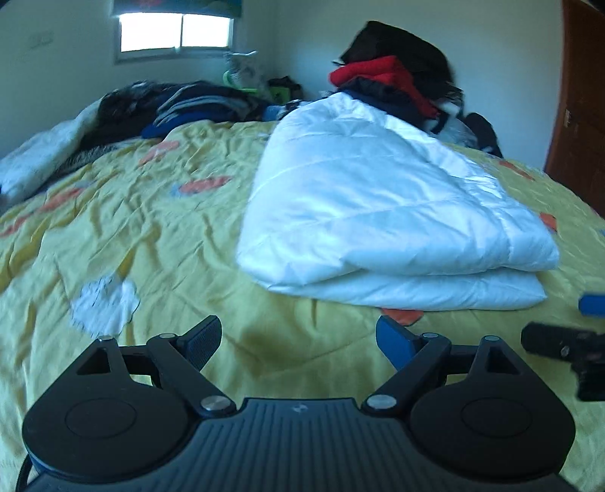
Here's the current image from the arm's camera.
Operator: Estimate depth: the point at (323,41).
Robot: Around 210.3 cm
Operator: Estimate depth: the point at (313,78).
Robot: Around 235.0 cm
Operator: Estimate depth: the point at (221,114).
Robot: Around 66.2 cm
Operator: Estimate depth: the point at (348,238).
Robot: Around 16.4 cm
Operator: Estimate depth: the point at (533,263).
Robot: Around 16.8 cm
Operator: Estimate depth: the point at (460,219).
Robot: Around 16.3 cm
